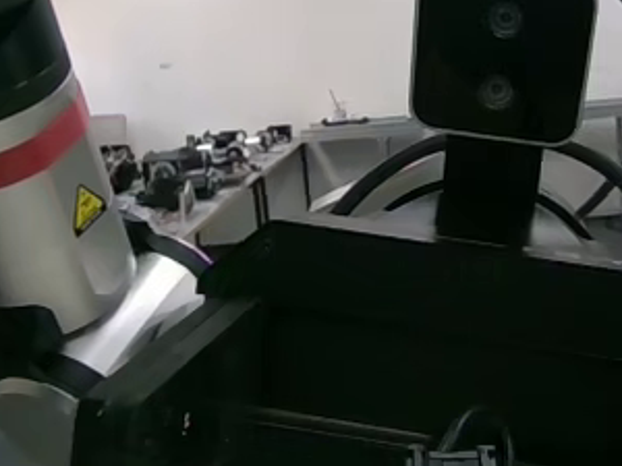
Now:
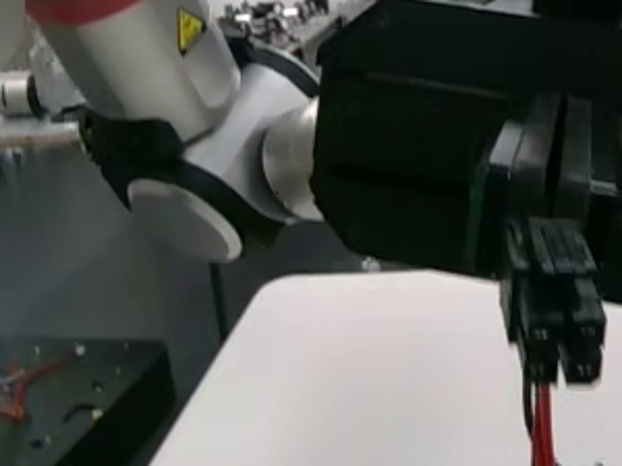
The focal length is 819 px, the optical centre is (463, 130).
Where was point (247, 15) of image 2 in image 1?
[209, 145]
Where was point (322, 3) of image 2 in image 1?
[285, 130]
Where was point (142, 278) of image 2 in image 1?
hidden
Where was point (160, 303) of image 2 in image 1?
hidden
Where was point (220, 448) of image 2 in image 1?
out of view
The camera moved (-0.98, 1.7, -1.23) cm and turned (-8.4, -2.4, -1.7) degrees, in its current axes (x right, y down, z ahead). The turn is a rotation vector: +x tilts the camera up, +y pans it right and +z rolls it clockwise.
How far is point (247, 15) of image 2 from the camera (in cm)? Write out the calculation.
Match in image 1: (209, 145)
Lens distortion: small
With the camera's turn undone = (209, 145) rotated by (8.4, 2.4, 1.7) degrees = (246, 18)
Shift in y = 18 - 15 = 3 px, too small to triangulate
Depth ≈ 409.3 cm
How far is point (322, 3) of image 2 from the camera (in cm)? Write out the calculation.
Match in image 1: (285, 130)
Lens distortion: small
With the camera's turn undone = (285, 130) rotated by (8.4, 2.4, 1.7) degrees = (321, 5)
Shift in y = 5 - 3 = 2 px, too small to triangulate
Depth ≈ 482.6 cm
